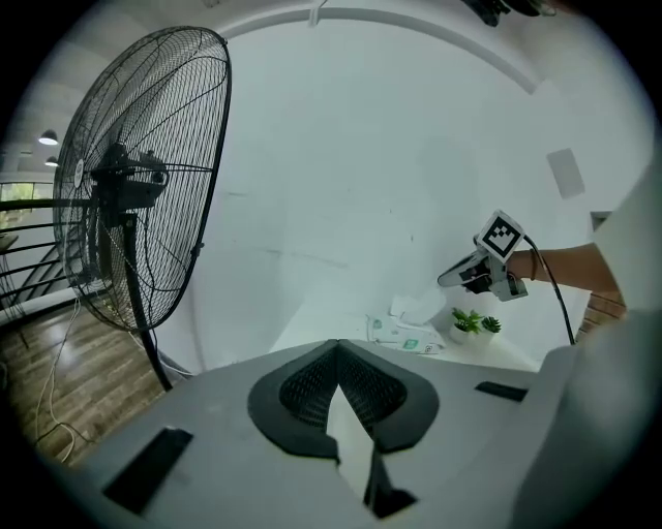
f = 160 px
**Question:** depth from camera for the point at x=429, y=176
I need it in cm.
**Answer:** The distance from the camera to the point at x=429, y=176 is 36.4cm.

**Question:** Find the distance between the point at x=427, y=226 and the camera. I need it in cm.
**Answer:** Measured from the camera, the point at x=427, y=226 is 38.8cm away.

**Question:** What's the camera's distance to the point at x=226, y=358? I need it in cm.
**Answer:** From where the picture was taken, the point at x=226, y=358 is about 51.5cm away.

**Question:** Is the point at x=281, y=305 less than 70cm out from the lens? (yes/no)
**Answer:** Yes

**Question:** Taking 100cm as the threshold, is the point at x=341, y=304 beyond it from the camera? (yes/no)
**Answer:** No

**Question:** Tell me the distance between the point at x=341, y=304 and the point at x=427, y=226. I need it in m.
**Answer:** The real-world distance between the point at x=341, y=304 and the point at x=427, y=226 is approximately 0.326m.

